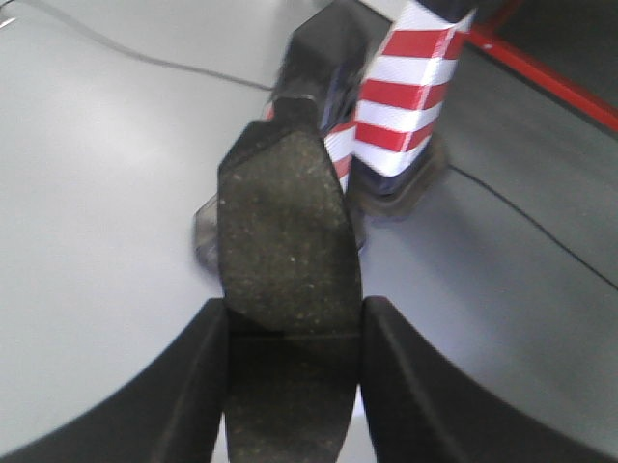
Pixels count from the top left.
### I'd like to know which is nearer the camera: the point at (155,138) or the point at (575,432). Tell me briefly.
Looks like the point at (575,432).

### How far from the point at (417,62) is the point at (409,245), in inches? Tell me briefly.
roughly 18.2 inches

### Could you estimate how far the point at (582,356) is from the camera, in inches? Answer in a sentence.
It's roughly 44.0 inches from the lens.

